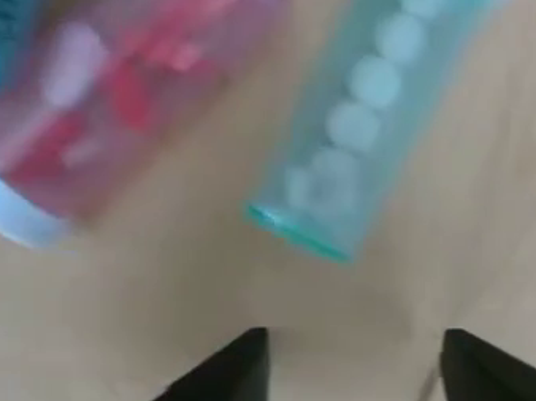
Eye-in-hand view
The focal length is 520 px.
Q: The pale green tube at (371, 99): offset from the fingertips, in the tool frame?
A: 0.2 in right / 2.0 in up / 0.6 in forward
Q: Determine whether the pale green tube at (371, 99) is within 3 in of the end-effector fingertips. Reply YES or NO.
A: YES
